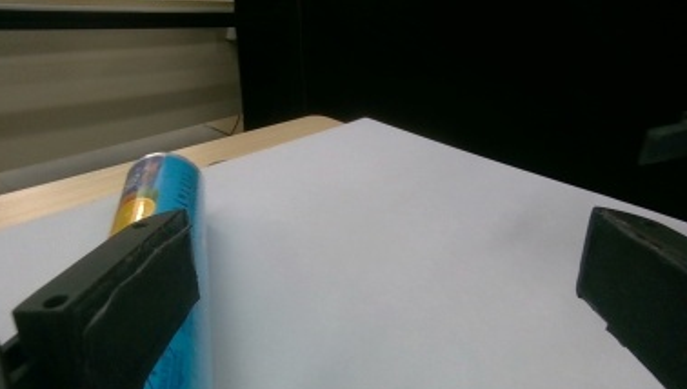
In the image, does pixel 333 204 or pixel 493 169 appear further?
pixel 493 169

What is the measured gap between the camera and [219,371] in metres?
0.208

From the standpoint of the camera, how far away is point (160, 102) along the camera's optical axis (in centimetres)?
132.8

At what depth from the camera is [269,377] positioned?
20.8 centimetres

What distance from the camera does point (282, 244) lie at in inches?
12.18

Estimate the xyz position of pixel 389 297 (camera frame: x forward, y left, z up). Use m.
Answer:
(0.271, -0.032, -0.071)

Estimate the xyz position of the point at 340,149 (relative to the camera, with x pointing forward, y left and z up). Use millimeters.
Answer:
(482, 3, 54)

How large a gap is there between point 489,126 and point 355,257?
0.518 meters

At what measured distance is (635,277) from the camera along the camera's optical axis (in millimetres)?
71

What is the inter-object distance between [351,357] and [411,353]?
0.036 metres

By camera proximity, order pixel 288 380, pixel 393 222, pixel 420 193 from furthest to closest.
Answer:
pixel 420 193
pixel 393 222
pixel 288 380

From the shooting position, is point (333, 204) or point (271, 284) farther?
point (333, 204)

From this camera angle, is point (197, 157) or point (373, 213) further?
point (197, 157)

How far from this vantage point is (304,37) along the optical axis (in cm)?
98.7

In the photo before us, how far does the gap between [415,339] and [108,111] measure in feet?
4.266

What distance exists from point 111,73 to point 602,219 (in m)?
1.389

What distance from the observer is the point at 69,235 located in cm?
28.9

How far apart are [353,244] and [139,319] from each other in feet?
0.841

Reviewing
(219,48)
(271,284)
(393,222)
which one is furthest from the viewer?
(219,48)

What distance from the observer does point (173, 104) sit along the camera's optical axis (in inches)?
53.66

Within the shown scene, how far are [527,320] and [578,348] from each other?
3.2 cm

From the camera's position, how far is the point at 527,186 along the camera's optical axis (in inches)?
17.56

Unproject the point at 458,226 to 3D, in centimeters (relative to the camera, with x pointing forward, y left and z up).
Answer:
(35.8, -10.5, -2.9)
